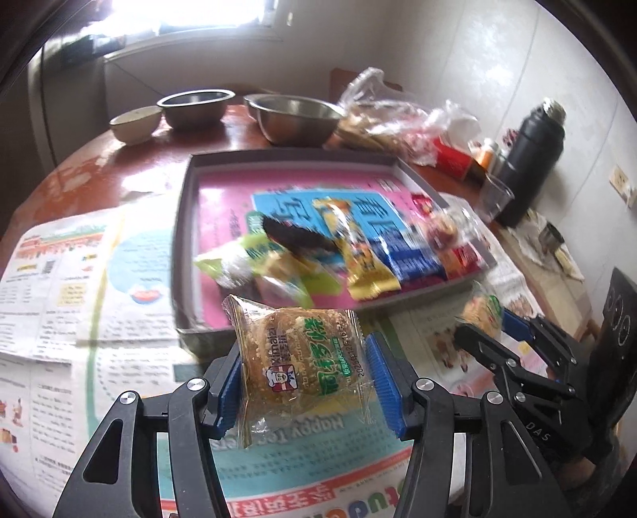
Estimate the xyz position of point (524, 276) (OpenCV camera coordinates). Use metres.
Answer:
(0.343, 0.006, 0.292)

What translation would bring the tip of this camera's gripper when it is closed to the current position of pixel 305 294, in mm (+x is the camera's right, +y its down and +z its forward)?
(-4, -22, 20)

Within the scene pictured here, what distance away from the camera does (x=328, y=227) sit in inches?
8.70

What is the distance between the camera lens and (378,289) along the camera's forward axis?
17.5 centimetres

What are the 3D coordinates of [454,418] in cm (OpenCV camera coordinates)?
(4.3, 4.5, 5.7)

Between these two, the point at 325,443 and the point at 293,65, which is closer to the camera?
the point at 325,443

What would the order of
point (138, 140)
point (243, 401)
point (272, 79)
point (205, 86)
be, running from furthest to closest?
point (272, 79) > point (205, 86) > point (138, 140) > point (243, 401)

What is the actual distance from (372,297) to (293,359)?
9.9 centimetres

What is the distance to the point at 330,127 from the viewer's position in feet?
1.125

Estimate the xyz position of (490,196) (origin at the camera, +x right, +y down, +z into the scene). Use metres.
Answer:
(0.315, -0.136, 0.339)

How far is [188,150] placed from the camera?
32.9 cm

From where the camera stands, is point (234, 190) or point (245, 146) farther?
point (245, 146)

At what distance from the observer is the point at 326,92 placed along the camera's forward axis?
1.121 metres

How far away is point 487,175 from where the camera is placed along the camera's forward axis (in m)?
0.335

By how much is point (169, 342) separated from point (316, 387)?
116 millimetres

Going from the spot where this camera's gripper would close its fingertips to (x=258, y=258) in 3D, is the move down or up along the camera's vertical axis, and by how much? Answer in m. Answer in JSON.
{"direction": "up", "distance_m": 0.045}

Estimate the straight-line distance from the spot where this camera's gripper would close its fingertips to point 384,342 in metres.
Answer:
0.041

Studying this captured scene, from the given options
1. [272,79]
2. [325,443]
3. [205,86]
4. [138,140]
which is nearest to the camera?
[325,443]

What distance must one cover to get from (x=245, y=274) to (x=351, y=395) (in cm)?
8.7

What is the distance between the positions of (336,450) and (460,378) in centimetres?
12.2

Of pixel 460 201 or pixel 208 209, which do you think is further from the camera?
pixel 460 201

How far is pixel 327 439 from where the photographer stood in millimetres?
128

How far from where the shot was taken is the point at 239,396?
8.3cm

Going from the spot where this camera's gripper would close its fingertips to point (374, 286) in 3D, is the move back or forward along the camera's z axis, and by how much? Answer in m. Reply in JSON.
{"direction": "forward", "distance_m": 0.046}

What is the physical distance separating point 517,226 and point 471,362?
0.405 meters

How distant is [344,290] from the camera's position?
171mm

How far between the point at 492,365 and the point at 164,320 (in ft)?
0.760
